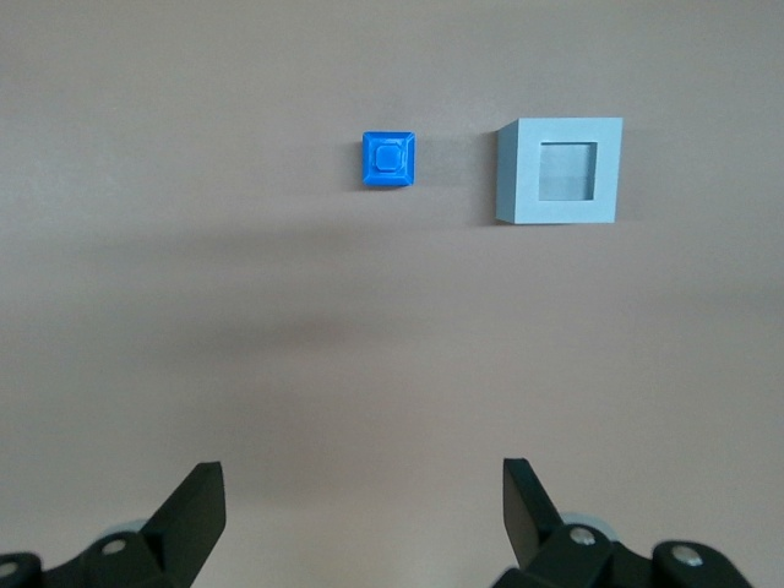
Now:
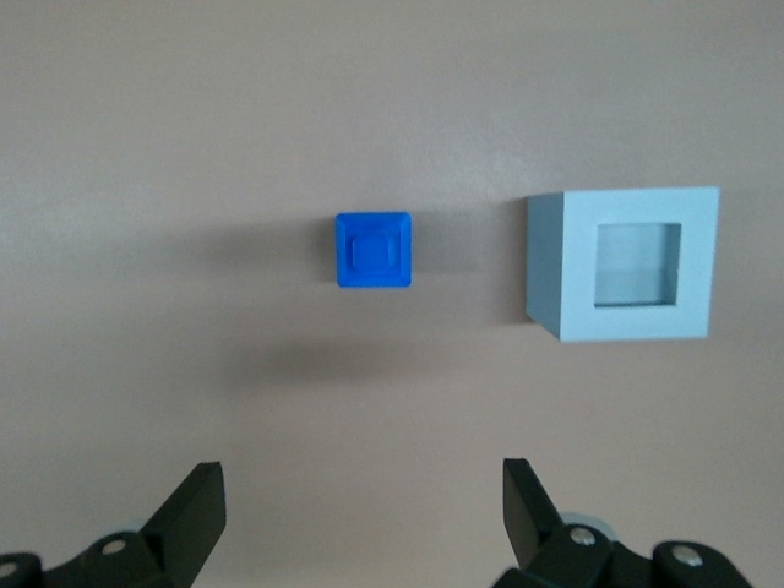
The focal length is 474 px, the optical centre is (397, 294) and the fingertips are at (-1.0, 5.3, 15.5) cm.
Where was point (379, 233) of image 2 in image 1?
[393, 146]
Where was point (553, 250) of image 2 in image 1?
[511, 162]
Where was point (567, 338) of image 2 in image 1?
[520, 221]
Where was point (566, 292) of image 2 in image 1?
[519, 188]
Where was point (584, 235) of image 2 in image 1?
[532, 149]
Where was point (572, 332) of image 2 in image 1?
[523, 217]
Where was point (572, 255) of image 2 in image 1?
[523, 163]
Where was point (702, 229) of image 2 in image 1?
[611, 147]
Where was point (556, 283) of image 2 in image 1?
[513, 184]
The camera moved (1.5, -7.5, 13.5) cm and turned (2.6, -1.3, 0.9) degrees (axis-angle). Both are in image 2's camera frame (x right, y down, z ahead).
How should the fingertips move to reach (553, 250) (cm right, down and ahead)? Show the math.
In image 1: (511, 162)
Lens distortion: small
With the camera's turn undone = (511, 162) rotated by (-2.6, 1.3, -0.9) degrees = (519, 182)
Parallax in y = 182 - 250 = -68 px
Pixels from centre = 182 - 294 = -112 px
Depth = (focal length · move down - pixels from centre · move ahead) / parallax = (474 · (-7.5) - (-112) · 13.5) / (-68) = (-3555 - (-1512)) / (-68) = -2043 / (-68) = 30.0 cm
Right of the camera = (x - centre x) · depth / focal length = (553 - 397) · 30.0 / 474 = 9.9 cm
Down from the camera = (y - centre y) · depth / focal length = (250 - 294) · 30.0 / 474 = -2.8 cm
From the fingertips = (right, down, depth) - fingertips = (9.9, -2.8, 30.0) - (-1.0, 5.3, 15.5) = (10.9, -8.1, 14.5) cm
Is that point where the fingertips would close? no
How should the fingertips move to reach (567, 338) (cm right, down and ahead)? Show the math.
In image 1: (520, 221)
Lens distortion: small
With the camera's turn undone = (520, 221) rotated by (-2.6, 1.3, -0.9) degrees = (530, 241)
Parallax in y = 241 - 338 = -97 px
Pixels from centre = 241 - 294 = -53 px
Depth = (focal length · move down - pixels from centre · move ahead) / parallax = (474 · (-7.5) - (-53) · 13.5) / (-97) = (-3555 - (-715.5)) / (-97) = -2839.5 / (-97) = 29.3 cm
Right of the camera = (x - centre x) · depth / focal length = (567 - 397) · 29.3 / 474 = 10.5 cm
Down from the camera = (y - centre y) · depth / focal length = (338 - 294) · 29.3 / 474 = 2.7 cm
From the fingertips = (right, down, depth) - fingertips = (10.5, 2.7, 29.3) - (-1.0, 5.3, 15.5) = (11.5, -2.6, 13.8) cm
Is that point where the fingertips would close? no
